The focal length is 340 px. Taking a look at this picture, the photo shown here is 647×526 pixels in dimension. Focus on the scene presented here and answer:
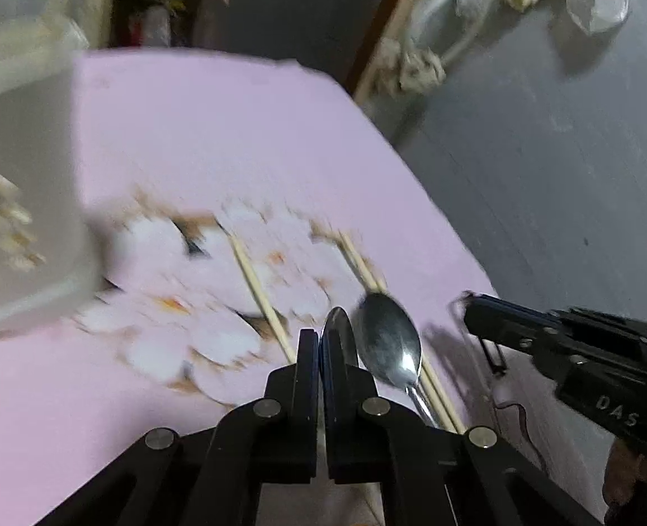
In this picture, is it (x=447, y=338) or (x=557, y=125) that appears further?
(x=557, y=125)

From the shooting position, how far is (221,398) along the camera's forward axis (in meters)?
0.14

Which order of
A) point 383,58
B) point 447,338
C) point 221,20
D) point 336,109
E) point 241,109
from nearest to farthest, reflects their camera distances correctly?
point 447,338, point 241,109, point 336,109, point 383,58, point 221,20

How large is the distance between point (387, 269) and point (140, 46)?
61.40 inches

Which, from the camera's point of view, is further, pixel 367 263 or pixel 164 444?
pixel 367 263

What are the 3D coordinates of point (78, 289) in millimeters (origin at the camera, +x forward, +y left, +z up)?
(140, 122, -14)

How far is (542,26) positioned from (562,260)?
0.50 m

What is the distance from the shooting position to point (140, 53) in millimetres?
296

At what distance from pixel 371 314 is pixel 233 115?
0.734 ft

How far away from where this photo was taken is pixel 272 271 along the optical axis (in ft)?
0.67

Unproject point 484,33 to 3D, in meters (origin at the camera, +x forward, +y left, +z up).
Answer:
(0.625, -0.391, 0.546)

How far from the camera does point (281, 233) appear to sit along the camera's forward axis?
226 mm

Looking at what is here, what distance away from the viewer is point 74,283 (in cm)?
13.7

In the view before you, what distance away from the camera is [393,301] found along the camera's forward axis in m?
0.19

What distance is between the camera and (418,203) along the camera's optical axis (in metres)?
0.32

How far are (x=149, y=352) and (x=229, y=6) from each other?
41.95 inches

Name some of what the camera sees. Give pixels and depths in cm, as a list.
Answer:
- small steel spoon (341, 334): 12.2 cm
- grey floor (575, 141): 50.6 cm

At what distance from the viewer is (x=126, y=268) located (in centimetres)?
16.9
